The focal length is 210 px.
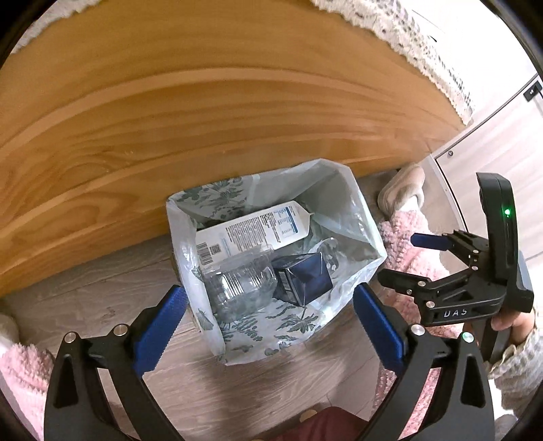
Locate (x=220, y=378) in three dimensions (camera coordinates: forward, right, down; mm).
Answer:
(322, -94, 292)

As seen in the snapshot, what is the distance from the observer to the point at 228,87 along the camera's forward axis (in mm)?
111

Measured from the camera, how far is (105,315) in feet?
0.936

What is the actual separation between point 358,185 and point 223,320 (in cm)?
54.3

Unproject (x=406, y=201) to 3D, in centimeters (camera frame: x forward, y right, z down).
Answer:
(52.6, 41.4, -8.0)

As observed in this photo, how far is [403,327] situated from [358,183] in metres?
0.610

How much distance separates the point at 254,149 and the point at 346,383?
1.771ft

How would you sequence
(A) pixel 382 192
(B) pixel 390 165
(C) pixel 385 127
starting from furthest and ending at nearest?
1. (A) pixel 382 192
2. (B) pixel 390 165
3. (C) pixel 385 127

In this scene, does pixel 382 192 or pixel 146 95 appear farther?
pixel 382 192

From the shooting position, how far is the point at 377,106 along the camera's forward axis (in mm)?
192

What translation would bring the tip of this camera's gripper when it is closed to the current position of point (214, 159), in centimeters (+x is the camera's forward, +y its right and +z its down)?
(5.8, -5.1, -10.0)

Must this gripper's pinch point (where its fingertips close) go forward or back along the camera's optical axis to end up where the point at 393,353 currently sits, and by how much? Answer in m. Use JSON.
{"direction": "back", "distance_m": 0.068}

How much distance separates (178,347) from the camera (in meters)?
0.320

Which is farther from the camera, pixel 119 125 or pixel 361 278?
pixel 361 278

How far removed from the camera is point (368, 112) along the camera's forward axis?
0.659 feet

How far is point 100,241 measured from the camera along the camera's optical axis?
220 mm

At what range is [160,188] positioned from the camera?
0.188m

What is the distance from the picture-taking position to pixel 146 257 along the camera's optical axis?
1.156 ft

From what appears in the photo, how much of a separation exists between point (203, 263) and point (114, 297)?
0.711 feet

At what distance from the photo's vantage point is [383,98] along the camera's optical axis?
17.7 centimetres

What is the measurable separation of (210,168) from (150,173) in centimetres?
6.2

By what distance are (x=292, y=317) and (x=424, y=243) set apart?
19.6 cm

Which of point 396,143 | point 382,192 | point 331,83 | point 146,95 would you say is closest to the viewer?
point 146,95

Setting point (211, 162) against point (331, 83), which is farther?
point (211, 162)

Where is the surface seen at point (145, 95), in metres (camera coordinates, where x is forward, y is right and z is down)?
(0.087, -0.071, -0.077)

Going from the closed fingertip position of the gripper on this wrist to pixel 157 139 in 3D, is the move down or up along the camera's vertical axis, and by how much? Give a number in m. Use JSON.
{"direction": "up", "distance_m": 0.100}

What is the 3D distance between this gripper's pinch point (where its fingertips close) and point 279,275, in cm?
17.0
